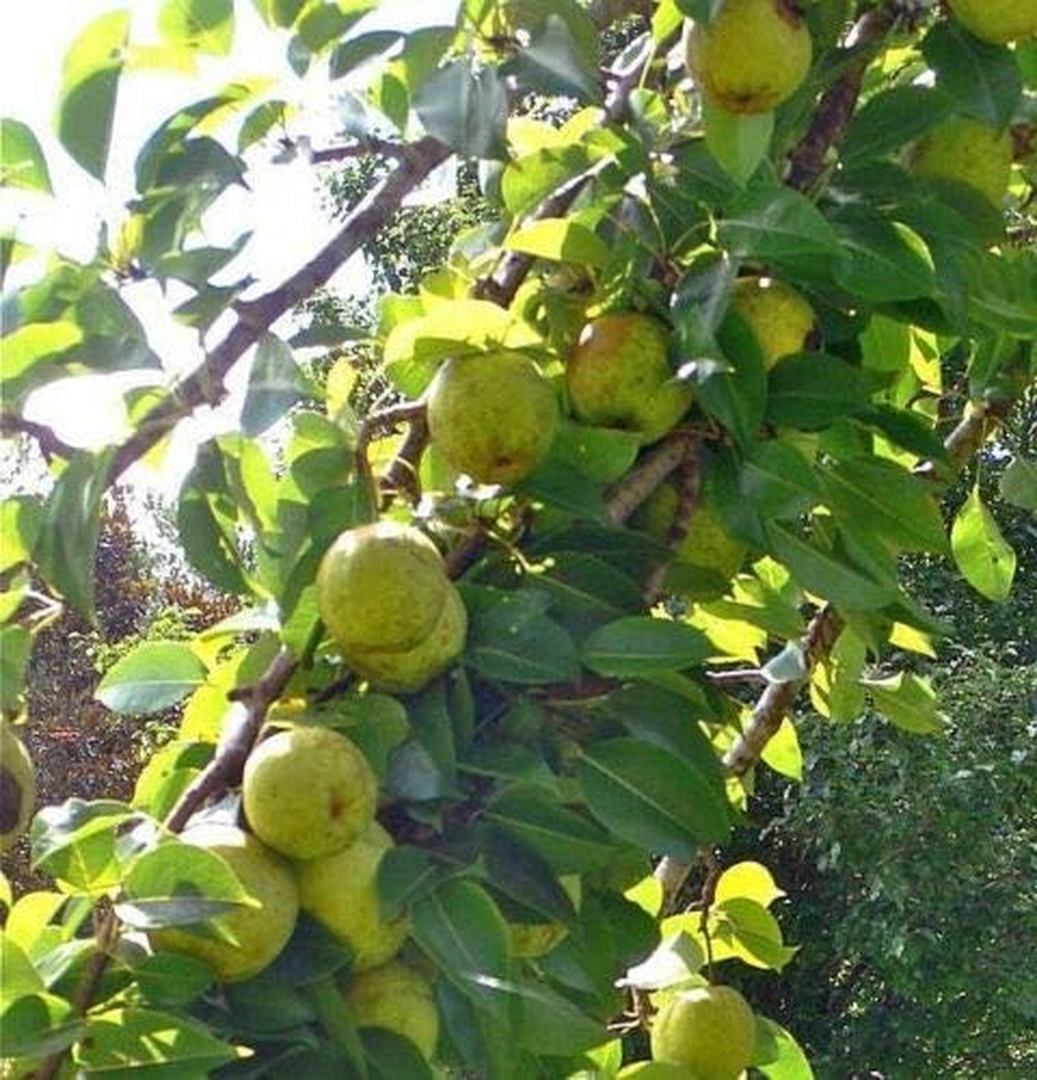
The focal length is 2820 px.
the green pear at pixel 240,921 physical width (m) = 0.07
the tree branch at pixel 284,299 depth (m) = 1.34
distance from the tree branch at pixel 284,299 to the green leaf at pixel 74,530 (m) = 0.15
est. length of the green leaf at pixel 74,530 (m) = 0.07
